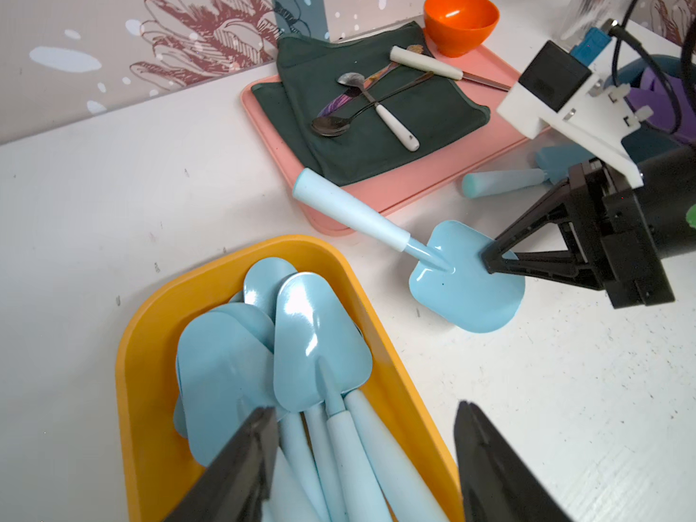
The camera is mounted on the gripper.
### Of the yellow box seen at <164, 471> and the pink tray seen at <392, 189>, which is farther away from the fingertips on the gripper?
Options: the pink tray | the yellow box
the pink tray

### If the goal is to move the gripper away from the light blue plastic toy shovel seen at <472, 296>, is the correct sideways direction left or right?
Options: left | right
left

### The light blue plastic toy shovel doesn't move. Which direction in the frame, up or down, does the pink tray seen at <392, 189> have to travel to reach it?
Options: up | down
down

